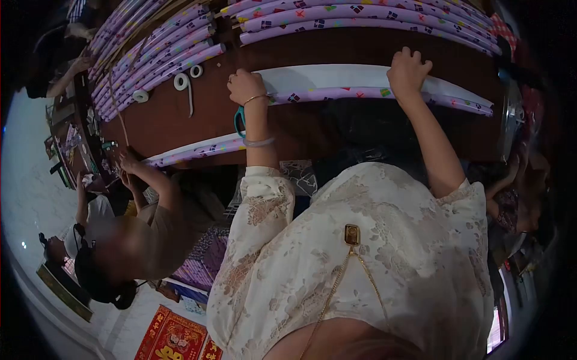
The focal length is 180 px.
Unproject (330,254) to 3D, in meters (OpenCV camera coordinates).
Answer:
(0.050, 0.075, 0.180)

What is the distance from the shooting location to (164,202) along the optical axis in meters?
0.545

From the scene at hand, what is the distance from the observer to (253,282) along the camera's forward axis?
185mm

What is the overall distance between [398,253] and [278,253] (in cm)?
13.9

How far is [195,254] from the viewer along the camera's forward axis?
3.766 ft

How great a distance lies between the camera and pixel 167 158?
56.3 cm

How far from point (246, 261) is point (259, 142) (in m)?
0.220

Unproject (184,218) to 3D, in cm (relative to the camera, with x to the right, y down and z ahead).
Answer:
(-36.3, 12.9, 60.5)

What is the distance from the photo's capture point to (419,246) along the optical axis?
0.146 meters

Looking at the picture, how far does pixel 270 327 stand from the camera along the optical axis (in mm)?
142

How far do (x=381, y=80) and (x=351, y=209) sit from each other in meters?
0.307

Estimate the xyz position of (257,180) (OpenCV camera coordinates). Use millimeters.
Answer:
(-47, -6, 341)

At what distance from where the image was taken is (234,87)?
352 millimetres

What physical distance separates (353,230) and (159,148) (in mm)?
680

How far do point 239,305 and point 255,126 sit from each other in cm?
29.8

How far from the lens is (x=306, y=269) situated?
0.174 m

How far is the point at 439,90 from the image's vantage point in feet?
0.911
